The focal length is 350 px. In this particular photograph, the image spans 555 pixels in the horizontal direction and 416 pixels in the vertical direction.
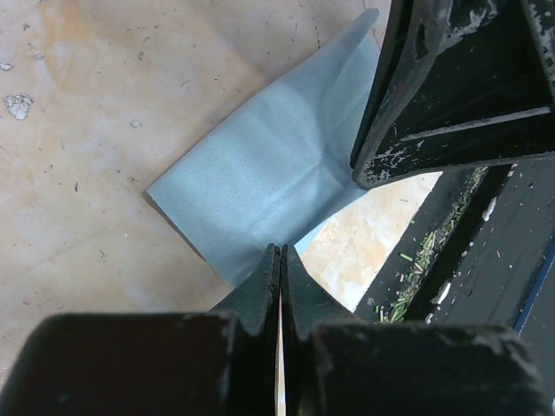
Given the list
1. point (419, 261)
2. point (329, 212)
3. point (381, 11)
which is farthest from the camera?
point (419, 261)

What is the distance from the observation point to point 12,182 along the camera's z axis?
0.122 metres

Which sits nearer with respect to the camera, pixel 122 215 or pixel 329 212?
pixel 122 215

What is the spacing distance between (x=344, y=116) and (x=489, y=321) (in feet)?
0.499

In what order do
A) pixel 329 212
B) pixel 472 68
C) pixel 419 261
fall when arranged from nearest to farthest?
1. pixel 472 68
2. pixel 329 212
3. pixel 419 261

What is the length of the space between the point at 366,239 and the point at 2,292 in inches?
6.05

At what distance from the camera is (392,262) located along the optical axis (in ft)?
0.670

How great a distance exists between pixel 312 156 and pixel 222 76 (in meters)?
0.055

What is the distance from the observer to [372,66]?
18.4 centimetres

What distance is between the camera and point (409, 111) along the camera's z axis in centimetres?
11.8

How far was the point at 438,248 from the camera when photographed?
21.8 cm

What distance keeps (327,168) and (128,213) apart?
9.1 cm

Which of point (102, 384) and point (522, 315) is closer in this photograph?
point (102, 384)

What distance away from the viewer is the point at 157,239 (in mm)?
140

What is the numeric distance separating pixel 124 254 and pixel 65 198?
3.0cm

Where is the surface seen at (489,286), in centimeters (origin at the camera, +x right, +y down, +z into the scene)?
(13.0, 4.8, 20.9)

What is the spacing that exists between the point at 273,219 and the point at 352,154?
0.047 m

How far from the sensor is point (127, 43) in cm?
13.9

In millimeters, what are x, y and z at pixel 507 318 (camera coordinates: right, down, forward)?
(143, 69, 213)

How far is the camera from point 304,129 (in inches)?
6.57

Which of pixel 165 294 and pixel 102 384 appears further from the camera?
pixel 165 294

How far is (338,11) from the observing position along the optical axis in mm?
179

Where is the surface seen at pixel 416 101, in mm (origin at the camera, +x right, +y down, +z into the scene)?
(46, -36, 115)
